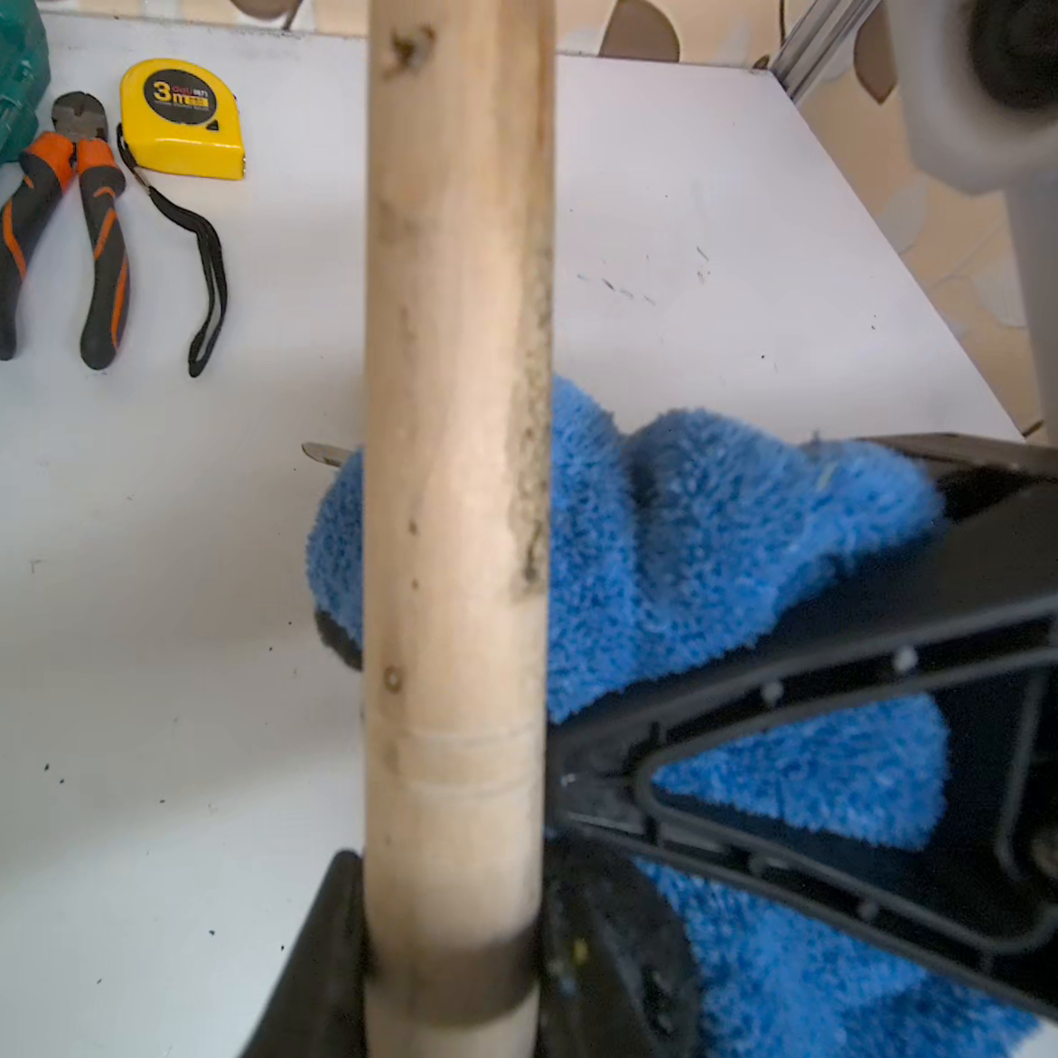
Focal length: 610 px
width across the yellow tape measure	0.06 m.
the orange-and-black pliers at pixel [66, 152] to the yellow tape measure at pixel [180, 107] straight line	0.06 m.
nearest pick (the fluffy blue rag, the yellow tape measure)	The fluffy blue rag.
